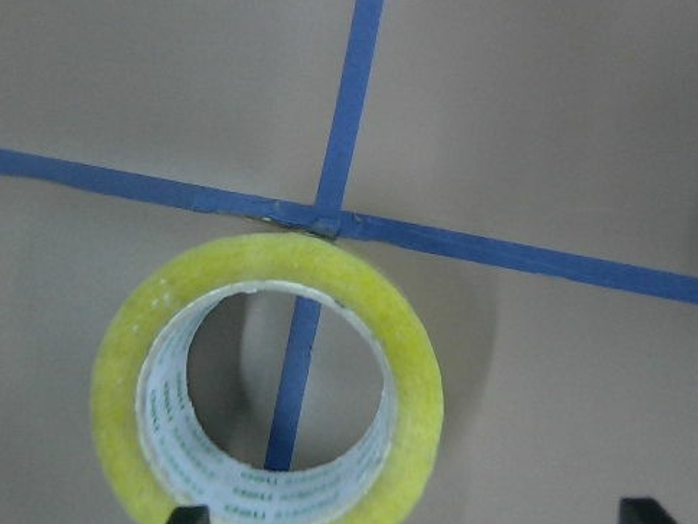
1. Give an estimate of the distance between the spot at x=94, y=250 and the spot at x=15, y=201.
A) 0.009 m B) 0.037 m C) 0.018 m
B)
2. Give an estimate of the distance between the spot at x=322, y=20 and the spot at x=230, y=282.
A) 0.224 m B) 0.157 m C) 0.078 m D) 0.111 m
D)
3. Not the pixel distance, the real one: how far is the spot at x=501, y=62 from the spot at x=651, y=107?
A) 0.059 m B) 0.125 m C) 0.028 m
A)
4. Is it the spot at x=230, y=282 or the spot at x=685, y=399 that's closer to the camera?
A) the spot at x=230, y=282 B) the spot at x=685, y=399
A)
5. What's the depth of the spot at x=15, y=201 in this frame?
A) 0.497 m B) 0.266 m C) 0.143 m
B)
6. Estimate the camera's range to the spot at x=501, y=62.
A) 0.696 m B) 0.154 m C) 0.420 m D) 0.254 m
D)
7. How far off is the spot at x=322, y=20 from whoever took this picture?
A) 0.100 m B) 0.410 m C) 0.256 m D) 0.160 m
C)
